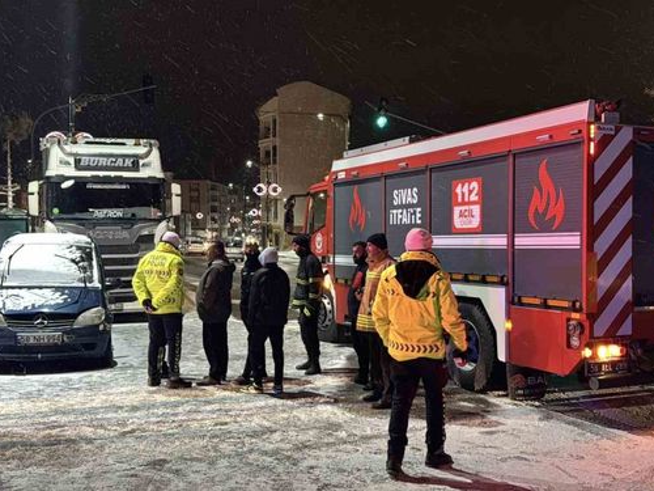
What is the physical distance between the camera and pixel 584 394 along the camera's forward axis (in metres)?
8.27

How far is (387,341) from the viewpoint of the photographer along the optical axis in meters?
5.56

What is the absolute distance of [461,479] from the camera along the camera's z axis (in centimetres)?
528

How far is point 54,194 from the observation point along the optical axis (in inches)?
604

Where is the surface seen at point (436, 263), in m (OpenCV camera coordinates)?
(0.80, 0.13, 5.55)

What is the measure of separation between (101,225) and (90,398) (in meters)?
7.57

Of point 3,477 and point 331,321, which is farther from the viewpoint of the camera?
point 331,321

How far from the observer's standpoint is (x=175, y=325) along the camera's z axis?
29.1 ft

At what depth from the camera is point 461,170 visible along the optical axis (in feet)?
27.9

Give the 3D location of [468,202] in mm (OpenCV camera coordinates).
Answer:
(1574, -478, 8358)

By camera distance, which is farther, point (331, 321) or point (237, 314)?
point (237, 314)

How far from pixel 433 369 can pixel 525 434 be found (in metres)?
1.61

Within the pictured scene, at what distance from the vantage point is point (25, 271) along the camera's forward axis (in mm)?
10707

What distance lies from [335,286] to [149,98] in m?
16.9

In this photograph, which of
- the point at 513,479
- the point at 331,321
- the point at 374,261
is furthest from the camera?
the point at 331,321

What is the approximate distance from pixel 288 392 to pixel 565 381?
3.36 meters

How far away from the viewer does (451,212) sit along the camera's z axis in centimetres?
866

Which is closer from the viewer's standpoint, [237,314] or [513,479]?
[513,479]

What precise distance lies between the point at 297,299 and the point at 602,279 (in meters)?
4.03

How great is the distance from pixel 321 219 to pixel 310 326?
3250 mm

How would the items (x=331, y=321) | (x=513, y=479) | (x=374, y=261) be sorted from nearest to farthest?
(x=513, y=479), (x=374, y=261), (x=331, y=321)

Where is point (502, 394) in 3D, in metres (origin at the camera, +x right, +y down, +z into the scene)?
(1.92, 1.63, 8.22)

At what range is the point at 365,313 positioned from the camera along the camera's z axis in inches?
312
